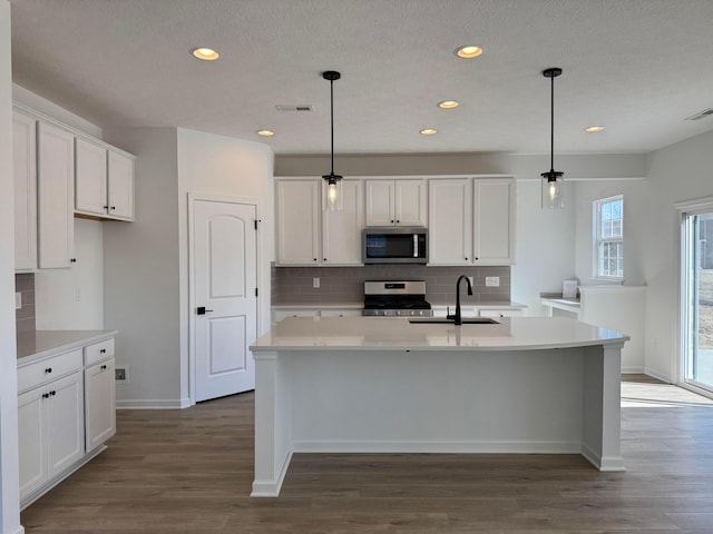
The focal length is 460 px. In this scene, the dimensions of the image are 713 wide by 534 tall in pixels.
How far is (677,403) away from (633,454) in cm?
157

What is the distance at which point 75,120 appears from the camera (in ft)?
12.5

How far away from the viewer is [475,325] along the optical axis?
10.7ft

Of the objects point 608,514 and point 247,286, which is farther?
point 247,286

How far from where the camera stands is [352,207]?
17.0 feet

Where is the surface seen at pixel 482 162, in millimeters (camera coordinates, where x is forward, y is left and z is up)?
(5285, -1465, 1207)

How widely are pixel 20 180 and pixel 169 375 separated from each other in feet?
7.02

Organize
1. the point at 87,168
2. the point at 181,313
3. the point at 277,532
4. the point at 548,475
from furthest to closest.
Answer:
the point at 181,313 → the point at 87,168 → the point at 548,475 → the point at 277,532

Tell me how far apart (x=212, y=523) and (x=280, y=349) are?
3.05ft

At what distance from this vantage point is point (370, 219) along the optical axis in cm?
516

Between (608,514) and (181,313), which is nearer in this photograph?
(608,514)

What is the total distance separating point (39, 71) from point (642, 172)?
5.81 meters

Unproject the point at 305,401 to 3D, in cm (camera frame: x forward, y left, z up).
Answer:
(315, 35, -93)

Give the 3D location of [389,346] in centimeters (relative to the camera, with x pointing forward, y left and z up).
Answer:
(251, -18, -44)

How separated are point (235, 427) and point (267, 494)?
3.91ft

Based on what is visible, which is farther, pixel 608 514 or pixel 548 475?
pixel 548 475

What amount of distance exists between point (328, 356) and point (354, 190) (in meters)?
2.52

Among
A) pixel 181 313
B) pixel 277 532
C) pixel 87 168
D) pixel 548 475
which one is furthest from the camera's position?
pixel 181 313

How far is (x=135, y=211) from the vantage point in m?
4.14

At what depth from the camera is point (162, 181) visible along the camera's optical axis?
4164 mm

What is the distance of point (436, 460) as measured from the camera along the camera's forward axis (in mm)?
3029

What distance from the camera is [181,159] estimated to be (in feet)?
13.7

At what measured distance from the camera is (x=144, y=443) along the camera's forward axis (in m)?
3.38
